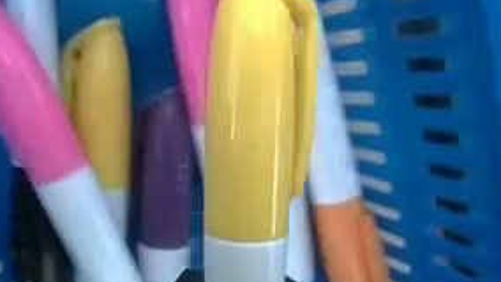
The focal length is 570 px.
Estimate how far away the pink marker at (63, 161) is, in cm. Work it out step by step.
True size ≈ 1.2 cm
Edge pixels: (32, 179), (81, 152)
Apparent size = √((81 − 32)² + (179 − 152)²) = 56 px
Distance from the camera = focal length × true size ÷ apparent size = 570 × 1.2 ÷ 56 = 12.2 cm
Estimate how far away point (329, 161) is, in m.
0.134
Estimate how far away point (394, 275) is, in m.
0.139
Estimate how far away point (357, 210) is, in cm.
13.8
